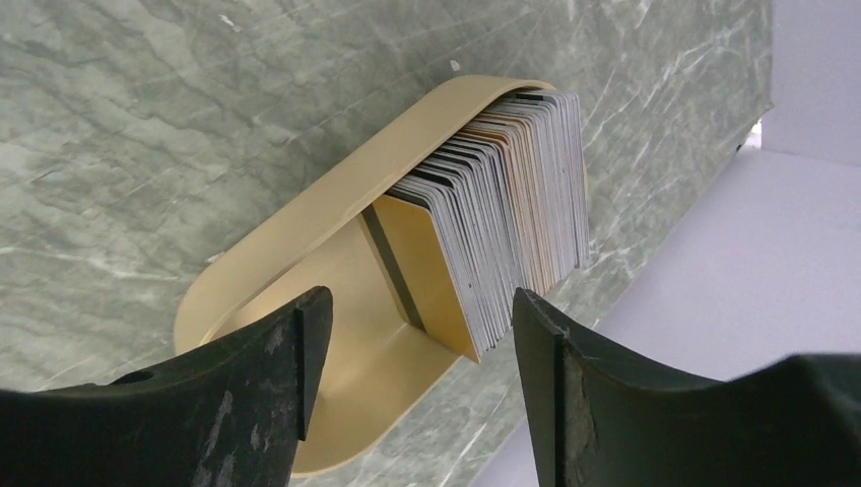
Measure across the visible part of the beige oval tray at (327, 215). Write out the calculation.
Real span: about 9.7 cm
Edges: (327, 174), (476, 354)
Span in the image = sqrt((476 - 327)^2 + (354 - 174)^2) = 234 px
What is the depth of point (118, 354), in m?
0.161
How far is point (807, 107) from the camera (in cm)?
39.2
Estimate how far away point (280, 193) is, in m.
0.174
